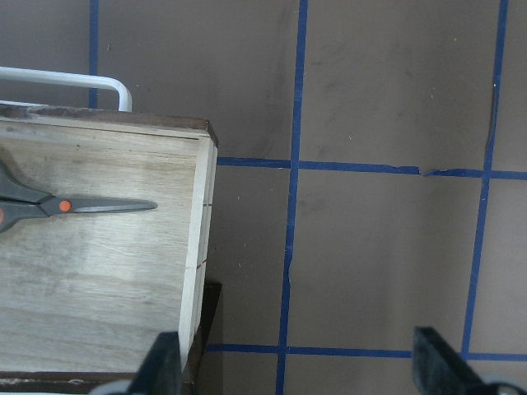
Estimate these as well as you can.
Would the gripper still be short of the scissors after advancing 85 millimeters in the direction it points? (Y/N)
Y
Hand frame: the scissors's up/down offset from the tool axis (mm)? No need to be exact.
35 millimeters up
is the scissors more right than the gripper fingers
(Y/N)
N
